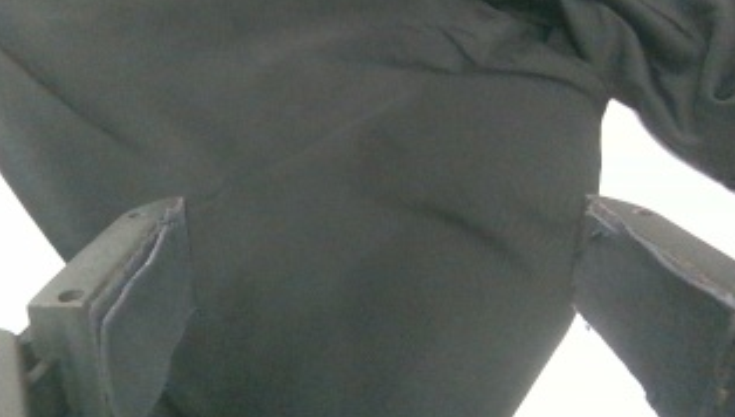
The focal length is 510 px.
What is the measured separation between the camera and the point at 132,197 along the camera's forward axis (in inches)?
5.76

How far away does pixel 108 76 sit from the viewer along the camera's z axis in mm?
167

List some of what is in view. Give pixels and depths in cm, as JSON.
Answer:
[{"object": "dark cloth", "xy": [328, 148], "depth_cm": 16.6}]

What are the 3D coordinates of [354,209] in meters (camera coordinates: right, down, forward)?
(-0.004, 0.000, 0.158)

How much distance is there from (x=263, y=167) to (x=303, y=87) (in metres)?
0.04

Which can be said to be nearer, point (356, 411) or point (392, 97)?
point (356, 411)

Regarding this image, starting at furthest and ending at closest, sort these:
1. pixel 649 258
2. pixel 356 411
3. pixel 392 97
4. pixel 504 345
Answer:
pixel 392 97 → pixel 504 345 → pixel 356 411 → pixel 649 258

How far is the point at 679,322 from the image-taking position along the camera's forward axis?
0.07 m

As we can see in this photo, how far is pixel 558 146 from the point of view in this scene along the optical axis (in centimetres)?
18.6

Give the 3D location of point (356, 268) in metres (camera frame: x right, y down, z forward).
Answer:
(-0.003, 0.017, 0.149)

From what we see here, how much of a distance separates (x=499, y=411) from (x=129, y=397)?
0.328ft

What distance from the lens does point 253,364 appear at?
0.12 metres

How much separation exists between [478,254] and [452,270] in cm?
1.1

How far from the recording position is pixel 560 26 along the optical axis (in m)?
0.22

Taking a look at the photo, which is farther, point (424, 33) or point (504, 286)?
point (424, 33)

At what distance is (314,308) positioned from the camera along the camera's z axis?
0.14 meters

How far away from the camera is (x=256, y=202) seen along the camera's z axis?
0.15 meters

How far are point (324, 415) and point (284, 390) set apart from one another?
1.2 cm
